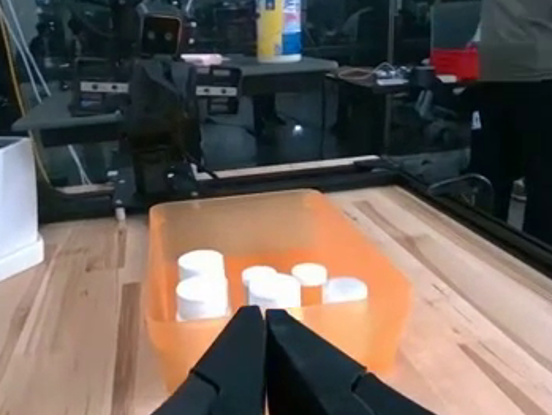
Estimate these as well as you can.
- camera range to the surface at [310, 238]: 59.1 centimetres
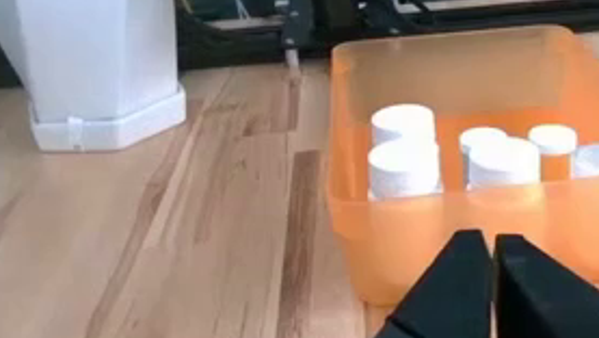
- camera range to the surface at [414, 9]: 78.0 centimetres
